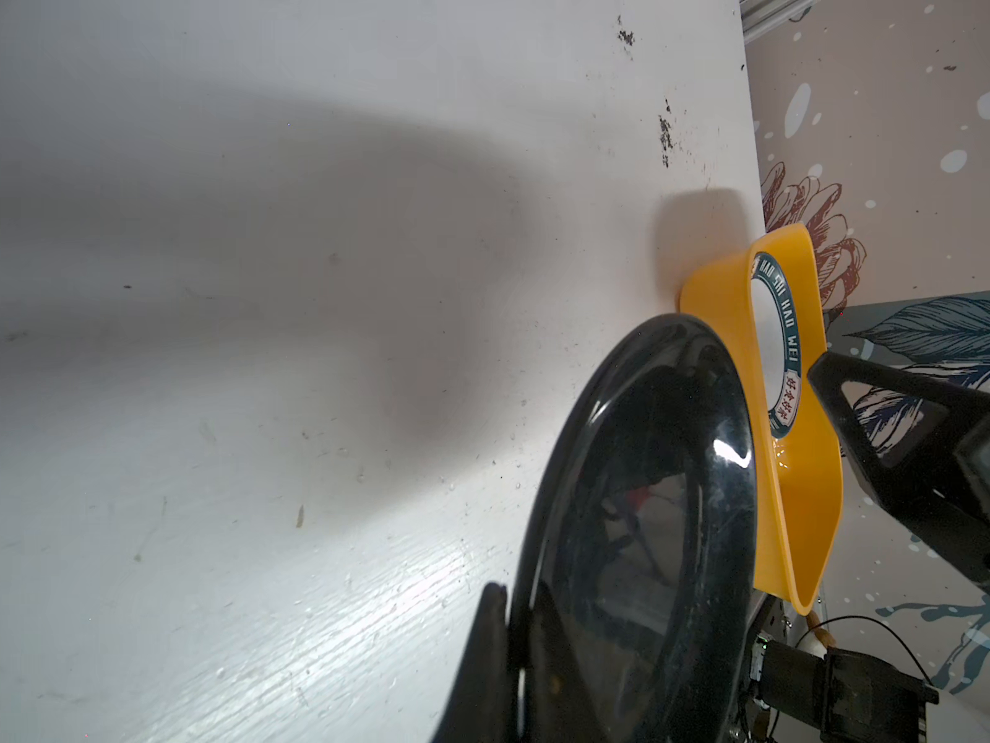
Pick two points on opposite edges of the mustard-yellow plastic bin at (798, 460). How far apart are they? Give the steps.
Actual span ≈ 33.7 cm
Opposite edges: (742, 254), (805, 614)
Span in pixels = √((805 − 742)² + (614 − 254)²) = 365 px
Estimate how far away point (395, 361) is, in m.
0.21
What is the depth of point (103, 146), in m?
0.14
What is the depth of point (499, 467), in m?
0.25
